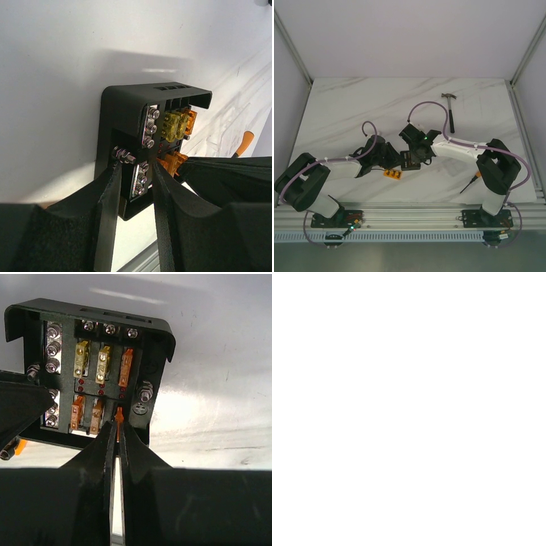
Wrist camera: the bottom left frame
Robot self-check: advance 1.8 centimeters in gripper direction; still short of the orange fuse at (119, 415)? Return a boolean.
false
